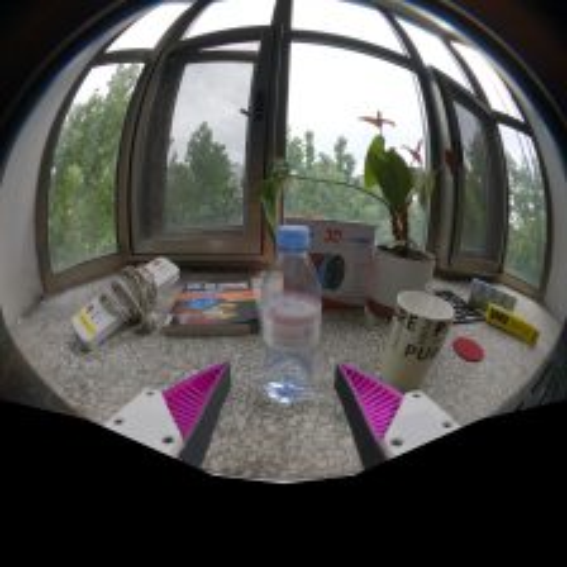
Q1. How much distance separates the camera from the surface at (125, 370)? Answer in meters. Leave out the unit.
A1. 0.269

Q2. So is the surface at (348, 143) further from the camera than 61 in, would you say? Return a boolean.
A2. false

